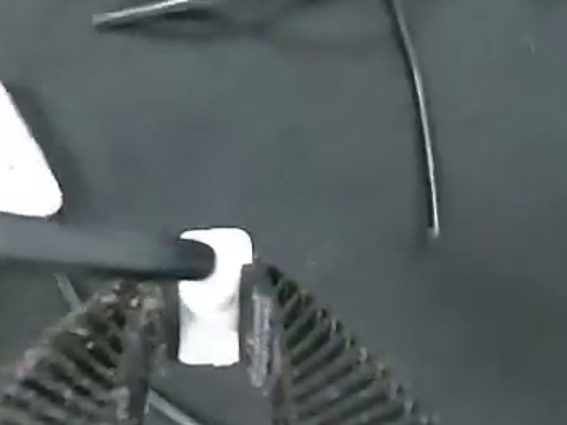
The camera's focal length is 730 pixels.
Depth comparison of the small white plug at (212, 322) and the spot at (435, 319): the farther is the spot at (435, 319).
The distance from the camera to the spot at (561, 100) is 0.28 m.
The z-distance from the camera to the spot at (236, 73) is 0.26 m.
